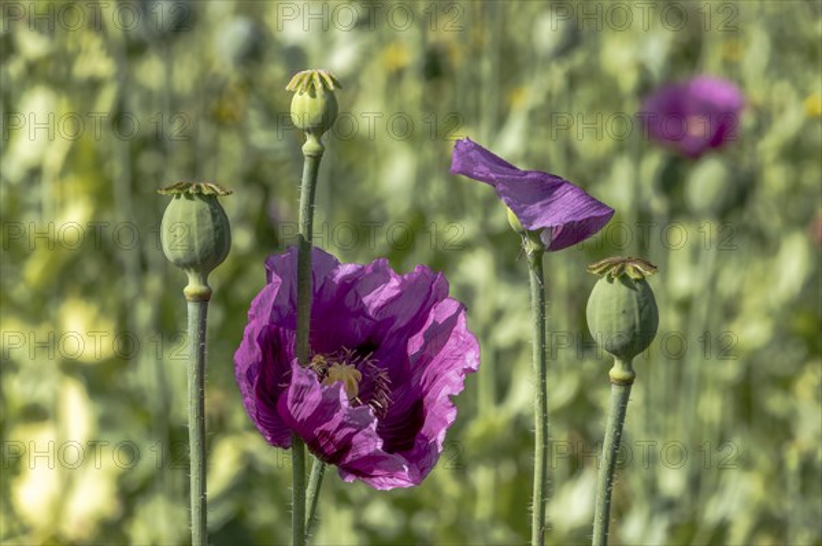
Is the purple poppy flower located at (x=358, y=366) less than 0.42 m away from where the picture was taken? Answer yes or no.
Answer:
No.
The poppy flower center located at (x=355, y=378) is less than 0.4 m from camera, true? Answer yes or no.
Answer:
No.
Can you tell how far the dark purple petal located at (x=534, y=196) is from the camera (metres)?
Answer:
0.729
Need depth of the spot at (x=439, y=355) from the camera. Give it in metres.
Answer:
0.777
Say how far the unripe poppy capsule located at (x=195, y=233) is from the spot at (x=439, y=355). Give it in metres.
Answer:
0.122
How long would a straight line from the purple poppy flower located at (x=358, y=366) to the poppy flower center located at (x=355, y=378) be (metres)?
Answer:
0.029
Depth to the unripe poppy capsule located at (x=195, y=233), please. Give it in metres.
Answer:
0.713
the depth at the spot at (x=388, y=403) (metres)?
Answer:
0.793
